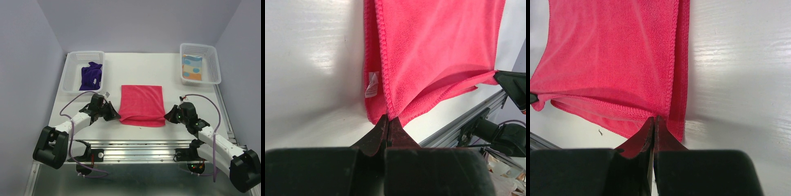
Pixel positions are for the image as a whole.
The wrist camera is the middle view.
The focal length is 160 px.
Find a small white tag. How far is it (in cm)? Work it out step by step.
Position in the image: (372, 84)
Opposite edges: (370, 97), (374, 72)
Size in the image = √((374 − 370)² + (97 − 72)²) = 25 px
Physical size ≈ 2.7 cm
Distance from the camera = focal length × physical size / size in the image = 160 × 2.7 / 25 = 17.3 cm
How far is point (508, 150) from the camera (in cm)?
42.4
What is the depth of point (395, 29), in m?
0.14
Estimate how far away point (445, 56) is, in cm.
21.8
